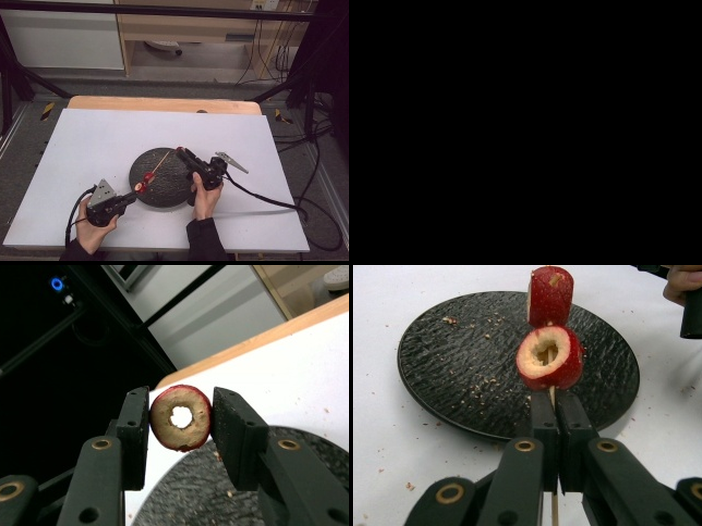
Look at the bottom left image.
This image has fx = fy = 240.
distance the spot at pixel (77, 333) and the spot at pixel (239, 510)
Give it in cm.

140.6 cm

Depth ordering question: the spot at pixel (129, 417) in front of the spot at pixel (77, 333) relative to the camera? True or false?

true

Give the depth of the spot at pixel (239, 510) relative to the camera. Give it in cm.

18.7 cm

Checking: how far is the spot at pixel (216, 370) from my camera right now? Give it in cm.

44.2 cm

Camera distance of the spot at pixel (193, 503)? Give it in cm.

22.1 cm

How far from the camera would you say the spot at pixel (97, 309) is? Give it in cm.

139.8 cm

What's the camera's distance to the spot at pixel (232, 456)? Give it in cm.

8.4 cm

Straight-line distance, the spot at pixel (232, 456) to the spot at pixel (97, 309)? Give it in cm.

150.2 cm

